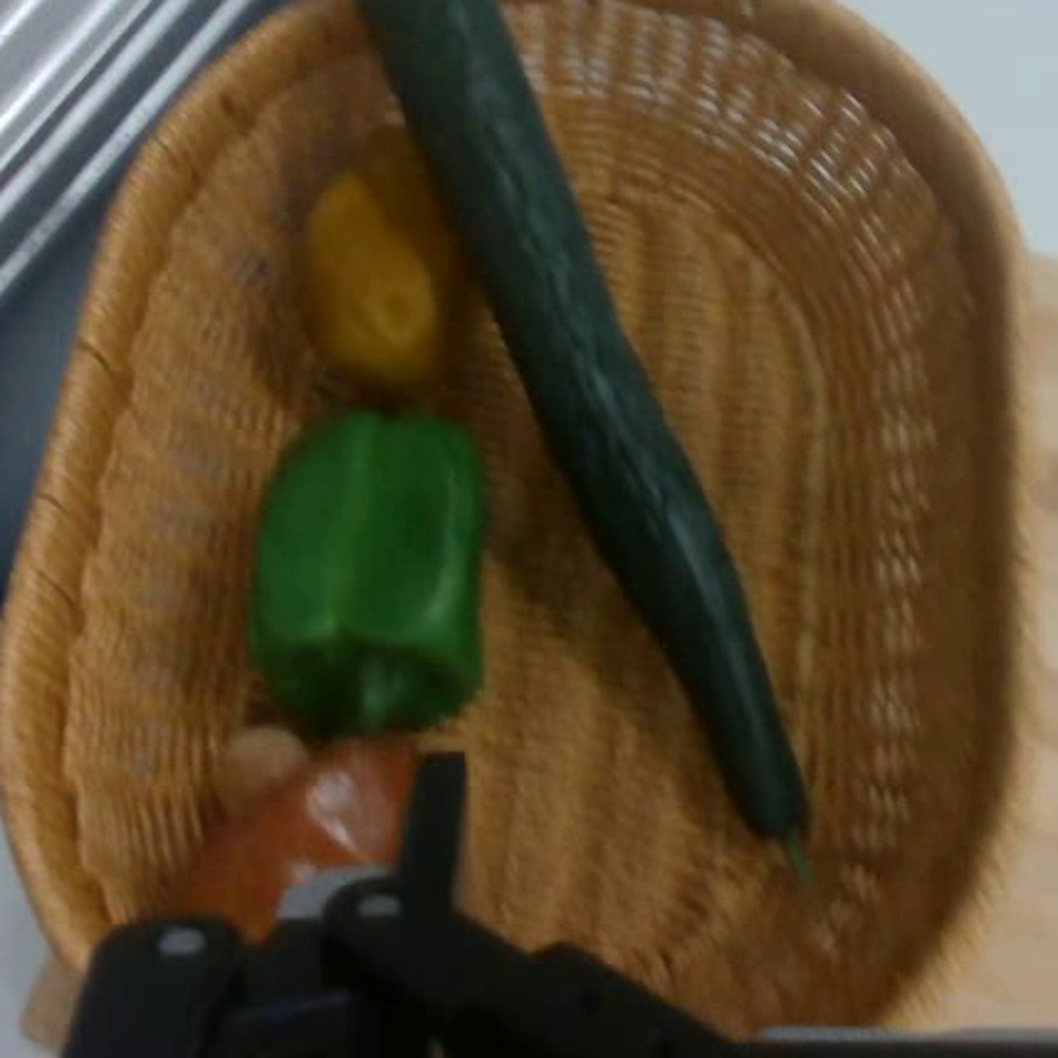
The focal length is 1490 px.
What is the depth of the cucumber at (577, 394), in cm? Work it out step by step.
Actual size ≈ 3.3 cm
Opposite edges: (535, 412), (642, 368)
Size in pixels = √((642 - 535)² + (412 - 368)²) = 116 px
Depth = focal length × actual size / size in pixels = 1490 × 3.3 / 116 = 42.4 cm
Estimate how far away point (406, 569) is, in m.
0.395
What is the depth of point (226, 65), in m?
0.454
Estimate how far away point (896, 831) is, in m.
0.407
